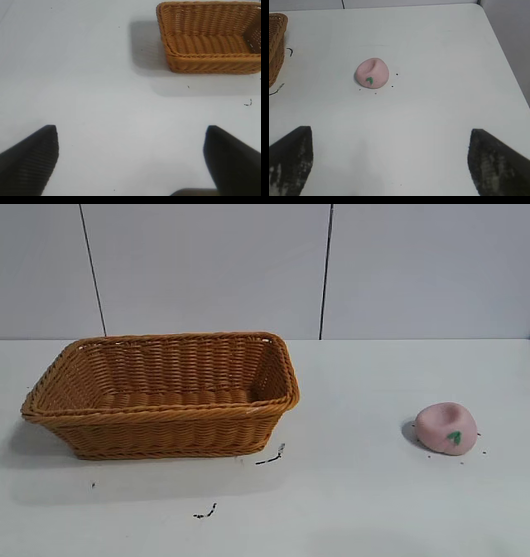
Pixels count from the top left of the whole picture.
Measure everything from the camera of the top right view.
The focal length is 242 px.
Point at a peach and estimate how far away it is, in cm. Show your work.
Pixel: (372, 72)
Edges: (360, 84), (385, 63)
Size in the image = sqrt((385 - 360)^2 + (84 - 63)^2) = 33 px
True size: about 6.4 cm
Depth = focal length * true size / size in the image = 242 * 6.4 / 33 = 46.9 cm
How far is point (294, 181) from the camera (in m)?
0.102
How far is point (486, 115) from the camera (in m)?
0.433
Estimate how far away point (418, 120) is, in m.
0.431
